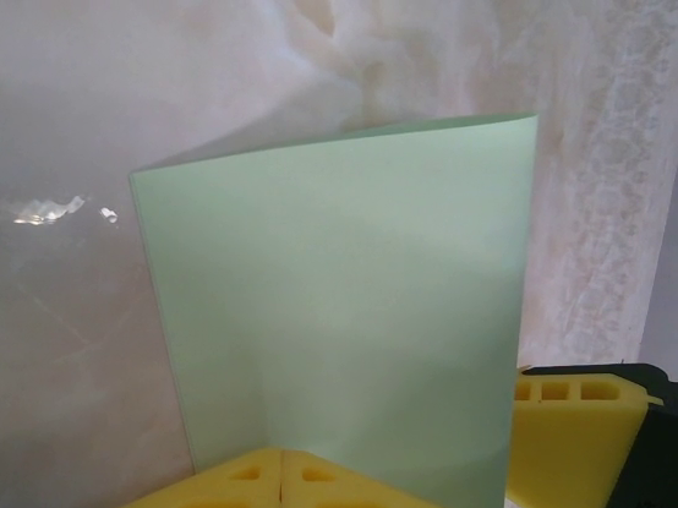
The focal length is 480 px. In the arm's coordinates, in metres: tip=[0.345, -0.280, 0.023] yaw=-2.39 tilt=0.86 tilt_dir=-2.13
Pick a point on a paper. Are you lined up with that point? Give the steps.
Paper: pixel (348, 294)
Where the gripper would land if lowered vertically: (258, 460)
Error right in the image ≈ 0.007 m
Error up in the image ≈ 0.036 m
Image right, in the arm's axes = (cos(yaw), sin(yaw)) = (cos(-2.39), sin(-2.39)) = (-0.731, -0.683)
Image up, in the arm's axes = (-sin(yaw), cos(yaw)) = (0.683, -0.731)
Move = error right × image right + error up × image up = 0.007 × (-0.731, -0.683) + 0.036 × (0.683, -0.731) = (0.019, -0.031) m
New position = tip + move = (0.345, -0.280) + (0.019, -0.031) = (0.364, -0.311) m
Length of the move = √(0.019² + (-0.031)²) = 0.036 m
Lined up (within 0.02 m)? 0.036 ≥ 0.02, so no
